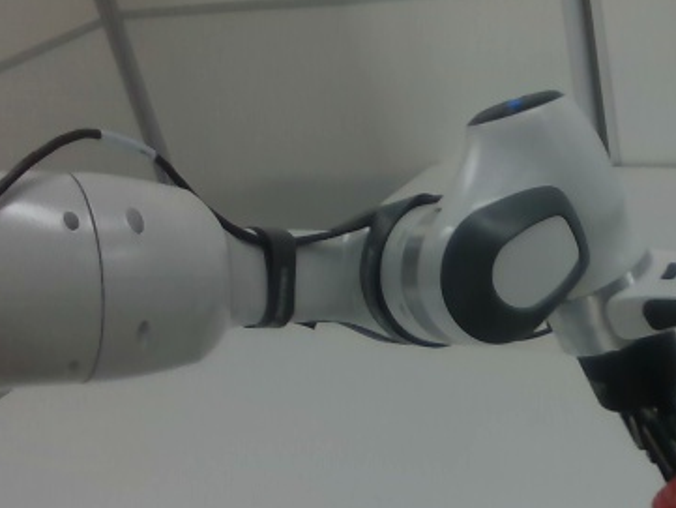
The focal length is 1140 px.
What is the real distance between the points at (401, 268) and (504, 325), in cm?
7.8
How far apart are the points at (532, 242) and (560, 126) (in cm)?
8.5
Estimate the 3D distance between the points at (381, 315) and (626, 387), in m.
0.183
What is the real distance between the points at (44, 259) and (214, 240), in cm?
9.2
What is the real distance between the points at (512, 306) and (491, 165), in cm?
9.3
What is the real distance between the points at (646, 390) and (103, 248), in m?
0.401
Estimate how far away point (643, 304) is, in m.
0.773
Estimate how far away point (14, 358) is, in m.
0.551
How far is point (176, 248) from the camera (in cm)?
57.8
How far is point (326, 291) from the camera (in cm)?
77.0
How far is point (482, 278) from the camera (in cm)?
69.9
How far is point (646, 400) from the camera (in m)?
0.820
